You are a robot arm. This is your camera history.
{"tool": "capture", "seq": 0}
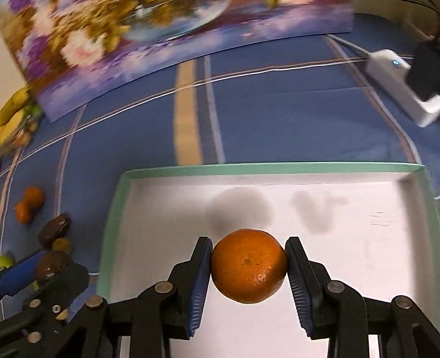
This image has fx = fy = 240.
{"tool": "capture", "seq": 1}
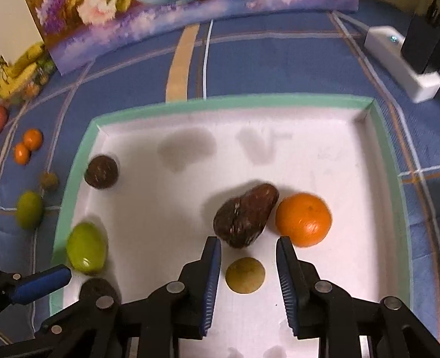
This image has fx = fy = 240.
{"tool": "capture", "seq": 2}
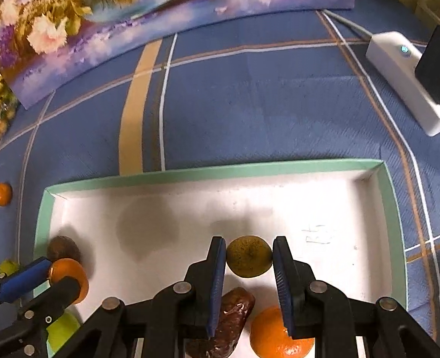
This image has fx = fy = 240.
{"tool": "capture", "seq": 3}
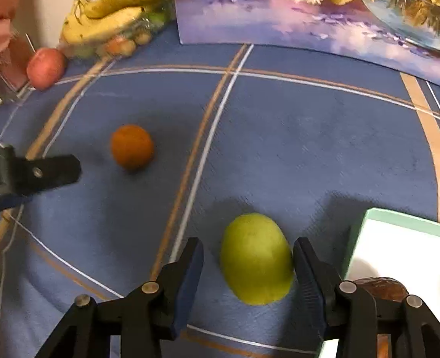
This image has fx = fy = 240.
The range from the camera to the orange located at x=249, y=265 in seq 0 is 3.9 in.
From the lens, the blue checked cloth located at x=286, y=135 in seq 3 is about 6.8 in away.
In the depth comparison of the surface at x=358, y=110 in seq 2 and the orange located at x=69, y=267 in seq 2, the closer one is the orange located at x=69, y=267 in seq 2.
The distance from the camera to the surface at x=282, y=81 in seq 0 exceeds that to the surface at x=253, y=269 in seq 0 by 6.5 in.
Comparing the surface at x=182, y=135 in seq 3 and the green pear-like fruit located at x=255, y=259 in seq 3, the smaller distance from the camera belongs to the green pear-like fruit located at x=255, y=259 in seq 3.
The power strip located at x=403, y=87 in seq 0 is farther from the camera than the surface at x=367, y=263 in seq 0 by 1.6 in.
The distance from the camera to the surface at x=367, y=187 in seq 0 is 7.2 in.
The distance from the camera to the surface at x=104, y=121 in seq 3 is 8.7 in.
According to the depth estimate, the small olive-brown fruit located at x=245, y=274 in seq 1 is 5.6 in from the camera.
